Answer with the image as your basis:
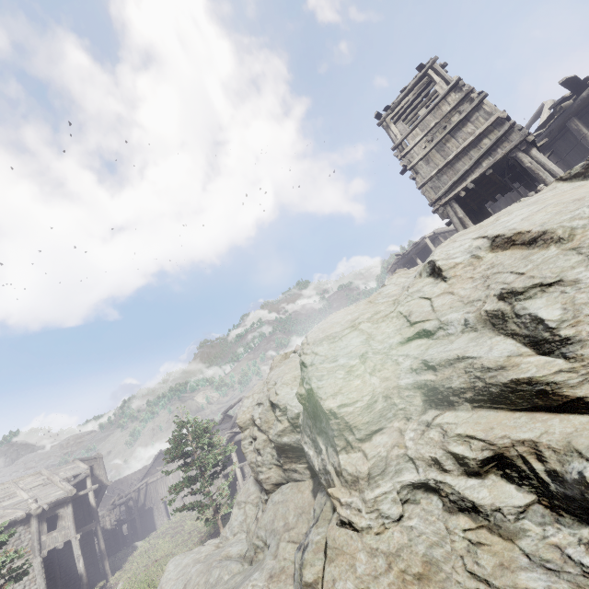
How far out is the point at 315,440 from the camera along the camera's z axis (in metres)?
6.02

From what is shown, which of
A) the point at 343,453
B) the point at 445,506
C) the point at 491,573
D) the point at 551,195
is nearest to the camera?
the point at 491,573

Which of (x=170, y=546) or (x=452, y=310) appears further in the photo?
(x=170, y=546)

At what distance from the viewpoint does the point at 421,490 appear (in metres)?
4.08

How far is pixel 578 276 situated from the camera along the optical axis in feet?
11.6

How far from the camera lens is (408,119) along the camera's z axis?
15656 mm

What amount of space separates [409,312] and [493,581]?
11.5 feet

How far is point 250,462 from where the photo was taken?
1090 centimetres

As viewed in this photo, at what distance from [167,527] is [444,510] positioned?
38.5m

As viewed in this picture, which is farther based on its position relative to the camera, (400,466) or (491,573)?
(400,466)

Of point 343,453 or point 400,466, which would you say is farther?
point 343,453

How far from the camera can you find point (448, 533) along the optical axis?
3621mm

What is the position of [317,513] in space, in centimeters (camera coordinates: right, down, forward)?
(40, 383, 516)

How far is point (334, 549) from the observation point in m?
4.14

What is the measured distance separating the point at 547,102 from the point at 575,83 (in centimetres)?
878

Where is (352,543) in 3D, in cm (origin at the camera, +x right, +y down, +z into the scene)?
(79, 336, 398)

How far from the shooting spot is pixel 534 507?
126 inches

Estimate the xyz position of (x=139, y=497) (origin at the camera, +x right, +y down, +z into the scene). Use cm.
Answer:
(-2059, 2694, 3909)

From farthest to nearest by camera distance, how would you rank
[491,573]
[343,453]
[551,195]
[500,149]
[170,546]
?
[170,546] > [500,149] > [551,195] > [343,453] > [491,573]

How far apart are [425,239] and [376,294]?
28176 mm

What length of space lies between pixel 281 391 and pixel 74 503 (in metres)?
30.3

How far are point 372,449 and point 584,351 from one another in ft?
9.40

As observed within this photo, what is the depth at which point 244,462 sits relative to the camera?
26.4 m
